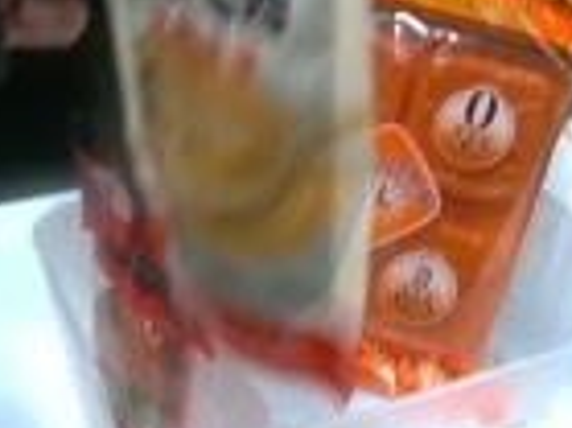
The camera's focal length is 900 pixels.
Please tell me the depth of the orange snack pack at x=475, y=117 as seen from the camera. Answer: Around 42.3 cm
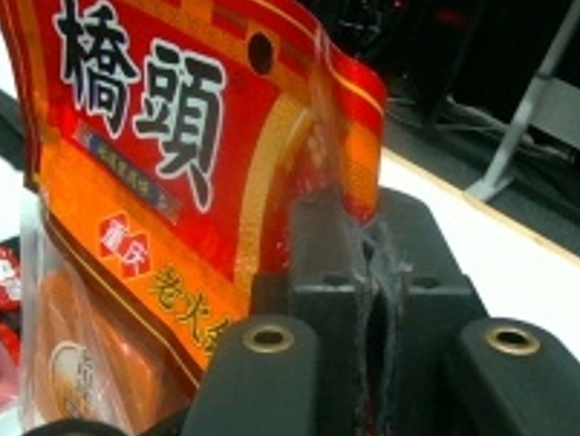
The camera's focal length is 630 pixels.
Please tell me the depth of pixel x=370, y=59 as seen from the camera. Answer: Around 210.0 cm
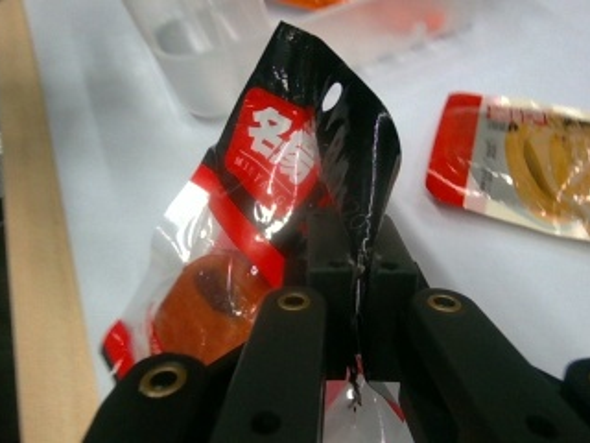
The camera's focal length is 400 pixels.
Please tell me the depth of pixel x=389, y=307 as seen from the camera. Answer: Around 7.9 cm
